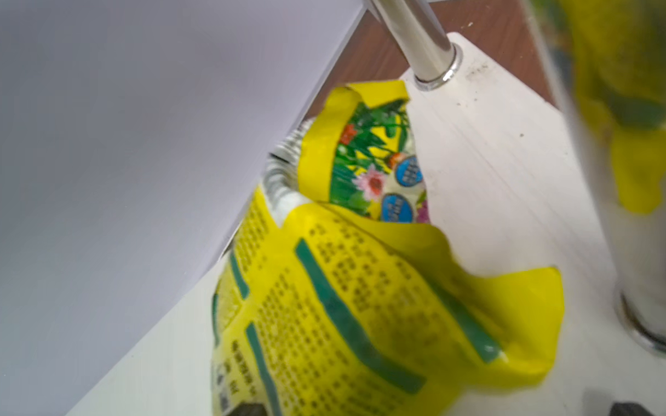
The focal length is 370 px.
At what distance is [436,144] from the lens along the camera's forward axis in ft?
0.579

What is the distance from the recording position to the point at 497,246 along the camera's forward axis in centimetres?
13.3

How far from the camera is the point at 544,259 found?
11.9cm

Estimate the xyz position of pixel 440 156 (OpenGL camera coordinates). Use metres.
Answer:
(0.053, 0.023, -0.171)

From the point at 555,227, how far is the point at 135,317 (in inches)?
14.72

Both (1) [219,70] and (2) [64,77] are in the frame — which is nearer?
(2) [64,77]

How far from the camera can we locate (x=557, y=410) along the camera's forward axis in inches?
3.89

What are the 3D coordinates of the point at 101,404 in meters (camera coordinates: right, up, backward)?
(-0.155, -0.128, -0.296)

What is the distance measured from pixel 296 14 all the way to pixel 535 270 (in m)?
0.344

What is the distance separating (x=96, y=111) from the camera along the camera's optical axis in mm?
327

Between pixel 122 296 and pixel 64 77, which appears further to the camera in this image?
pixel 122 296

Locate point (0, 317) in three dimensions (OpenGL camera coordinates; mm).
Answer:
(-238, -77, -334)

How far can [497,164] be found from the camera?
14.9 cm

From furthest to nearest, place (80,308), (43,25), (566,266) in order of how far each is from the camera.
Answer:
(80,308) > (43,25) > (566,266)

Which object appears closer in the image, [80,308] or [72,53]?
[72,53]

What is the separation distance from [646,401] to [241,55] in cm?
37.2

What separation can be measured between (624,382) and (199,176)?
356mm

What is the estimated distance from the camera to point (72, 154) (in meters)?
0.327

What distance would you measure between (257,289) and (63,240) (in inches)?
11.51

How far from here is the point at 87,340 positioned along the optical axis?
36.6cm

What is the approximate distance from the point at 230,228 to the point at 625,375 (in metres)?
0.362

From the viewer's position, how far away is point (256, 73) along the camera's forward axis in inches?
14.79

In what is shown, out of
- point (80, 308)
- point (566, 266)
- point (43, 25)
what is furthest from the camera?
point (80, 308)
